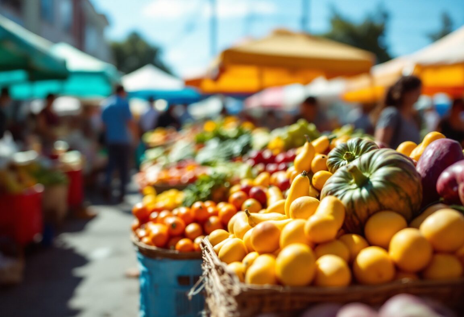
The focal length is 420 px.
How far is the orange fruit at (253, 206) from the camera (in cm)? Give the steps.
Opposite edges: (241, 207), (262, 207)
Real size ≈ 13.6 cm
Size in the image = 262 - 241 = 21 px
Distance from the camera = focal length · real size / size in the image = 420 · 13.6 / 21 = 272.0 cm
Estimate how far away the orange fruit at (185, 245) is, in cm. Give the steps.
Opposite edges: (175, 245), (193, 245)
Real size ≈ 11.7 cm
Size in the image = 193 - 175 = 18 px
Distance from the camera = focal length · real size / size in the image = 420 · 11.7 / 18 = 273.0 cm
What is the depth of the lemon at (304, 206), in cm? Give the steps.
Opposite edges: (289, 208), (317, 207)
Real size ≈ 12.1 cm
Size in the image = √((317 - 289)² + (208 - 207)²) = 28 px
Distance from the camera = focal length · real size / size in the image = 420 · 12.1 / 28 = 181.5 cm
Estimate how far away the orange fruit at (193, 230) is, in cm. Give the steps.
Opposite edges: (184, 231), (202, 231)
Real size ≈ 12.1 cm
Size in the image = 202 - 184 = 18 px
Distance from the camera = focal length · real size / size in the image = 420 · 12.1 / 18 = 282.3 cm
